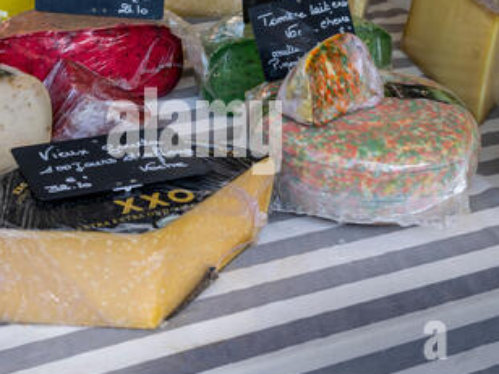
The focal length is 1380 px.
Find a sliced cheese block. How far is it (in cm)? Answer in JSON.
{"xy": [99, 258], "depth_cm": 99.2}
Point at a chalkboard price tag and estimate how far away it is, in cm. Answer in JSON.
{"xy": [101, 167], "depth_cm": 107.3}
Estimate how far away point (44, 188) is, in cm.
104.4
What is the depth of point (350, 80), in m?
1.170
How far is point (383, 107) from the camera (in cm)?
117.7
